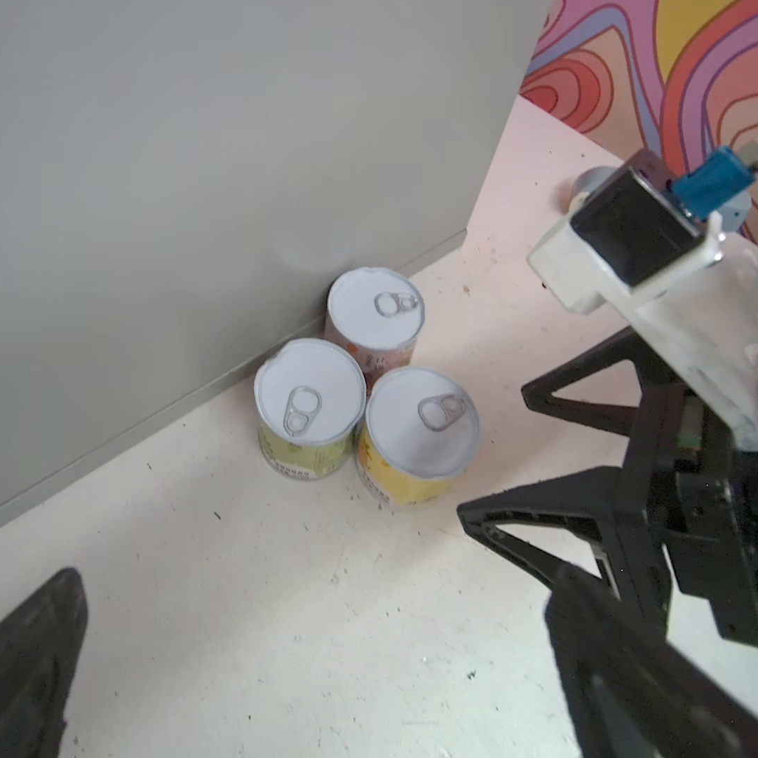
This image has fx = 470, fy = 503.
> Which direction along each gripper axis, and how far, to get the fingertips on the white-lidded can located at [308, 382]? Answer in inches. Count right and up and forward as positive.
[-0.1, -3.3, 8.2]
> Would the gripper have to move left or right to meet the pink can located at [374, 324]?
right
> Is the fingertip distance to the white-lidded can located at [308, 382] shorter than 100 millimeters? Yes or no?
No.
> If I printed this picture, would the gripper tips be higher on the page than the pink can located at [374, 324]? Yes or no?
No.
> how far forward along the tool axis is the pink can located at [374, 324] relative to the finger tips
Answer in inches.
9.9
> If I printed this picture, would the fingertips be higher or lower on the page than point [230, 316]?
Lower.
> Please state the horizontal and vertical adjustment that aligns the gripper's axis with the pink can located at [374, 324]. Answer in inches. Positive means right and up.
[1.9, -2.6]
